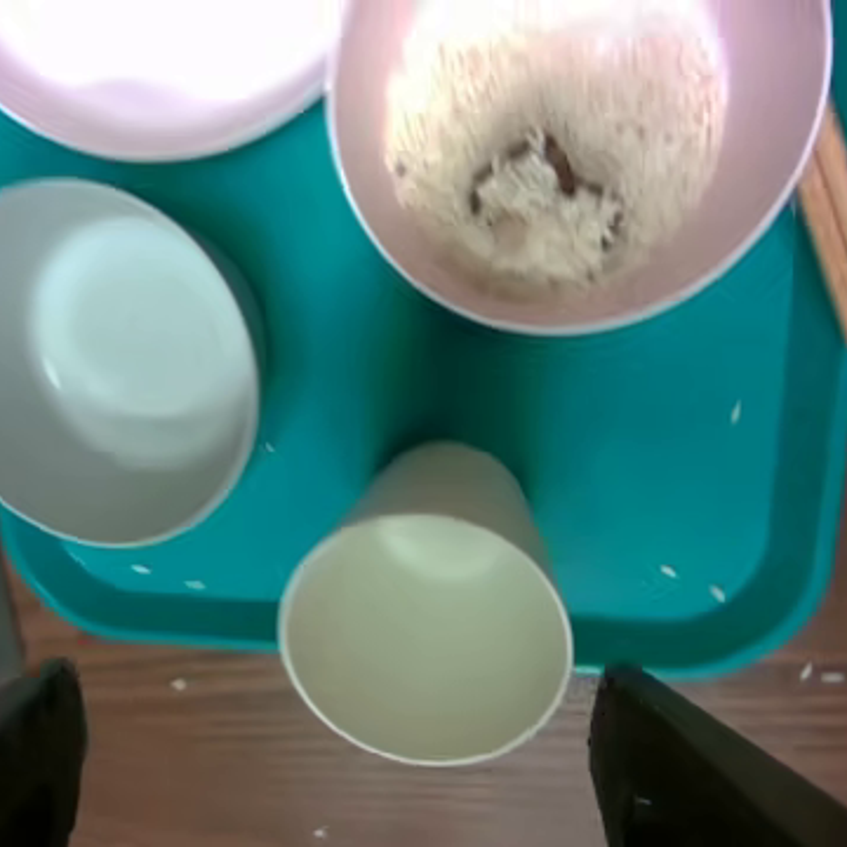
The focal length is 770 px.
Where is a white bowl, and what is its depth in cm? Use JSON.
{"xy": [88, 354], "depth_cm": 29.1}
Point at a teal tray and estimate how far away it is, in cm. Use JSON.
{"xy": [662, 424], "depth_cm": 25.3}
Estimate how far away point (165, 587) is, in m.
0.319
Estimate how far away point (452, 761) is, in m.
0.208
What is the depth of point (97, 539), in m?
0.262
